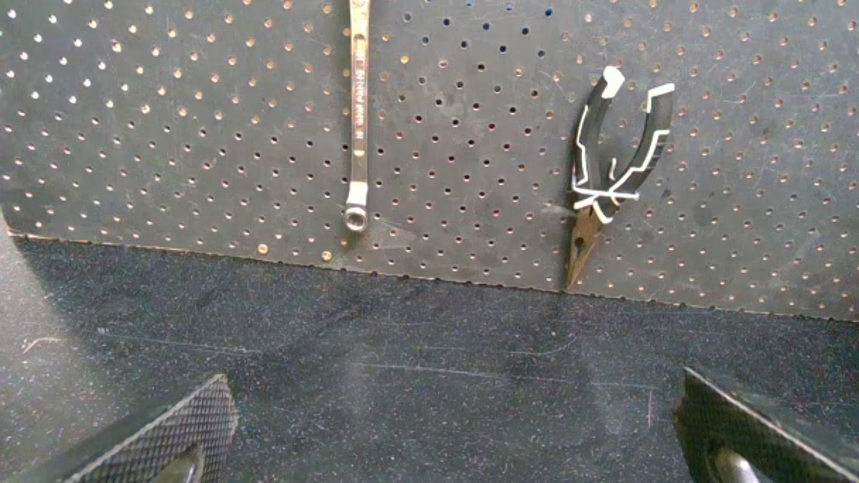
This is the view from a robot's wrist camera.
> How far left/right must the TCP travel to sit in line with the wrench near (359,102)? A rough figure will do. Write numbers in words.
left seven centimetres
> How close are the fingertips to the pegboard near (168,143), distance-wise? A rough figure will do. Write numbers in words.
thirty-three centimetres
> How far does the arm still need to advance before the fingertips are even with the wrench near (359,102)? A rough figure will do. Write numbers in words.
twenty-four centimetres
